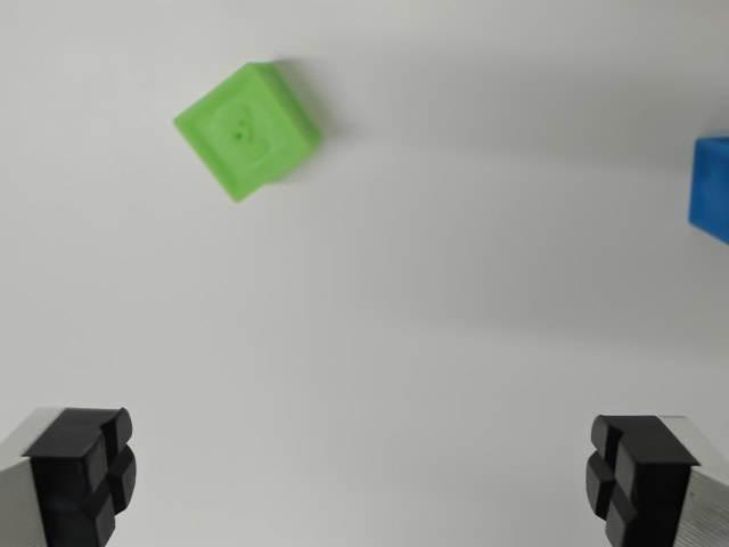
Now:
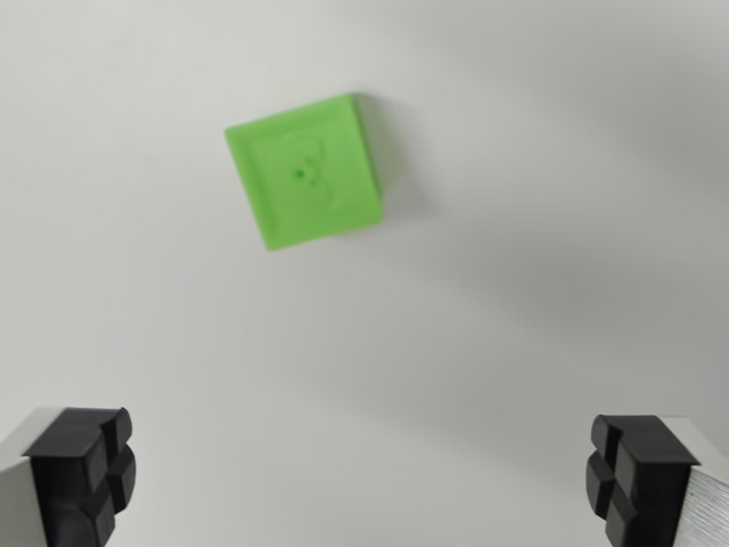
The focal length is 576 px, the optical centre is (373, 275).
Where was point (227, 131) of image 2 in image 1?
[174, 121]
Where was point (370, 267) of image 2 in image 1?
[332, 198]
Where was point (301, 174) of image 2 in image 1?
[239, 136]
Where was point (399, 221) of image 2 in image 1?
[341, 153]
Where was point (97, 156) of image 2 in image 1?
[100, 178]
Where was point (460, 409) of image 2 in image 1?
[445, 293]
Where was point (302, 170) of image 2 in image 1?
[239, 132]
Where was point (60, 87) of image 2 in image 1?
[57, 133]
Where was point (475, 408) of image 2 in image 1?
[457, 289]
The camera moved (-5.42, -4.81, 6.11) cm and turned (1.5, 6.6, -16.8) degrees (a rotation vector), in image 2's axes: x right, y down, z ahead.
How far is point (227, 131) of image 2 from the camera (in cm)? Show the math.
Match in image 1: (174, 121)
Lens distortion: small
With the camera's turn undone = (174, 121) rotated by (-1.5, -6.6, 16.8) degrees = (153, 68)
Parallax in x = 153 - 227 = -74 px
Pixels from centre = 153 - 373 = -220 px
Depth = (focal length * move right - pixels from centre * move ahead) / parallax = (576 * (-5.42) - (-220) * 6.11) / (-74) = (-3121.92 - (-1344.2)) / (-74) = -1777.72 / (-74) = 24.0 cm
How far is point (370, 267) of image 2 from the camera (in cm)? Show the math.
Match in image 1: (332, 198)
Lens distortion: small
With the camera's turn undone = (332, 198) rotated by (-1.5, -6.6, 16.8) degrees = (288, 194)
Parallax in x = 288 - 370 = -82 px
Pixels from centre = 288 - 373 = -85 px
Depth = (focal length * move right - pixels from centre * move ahead) / parallax = (576 * (-5.42) - (-85) * 6.11) / (-82) = (-3121.92 - (-519.35)) / (-82) = -2602.57 / (-82) = 31.7 cm
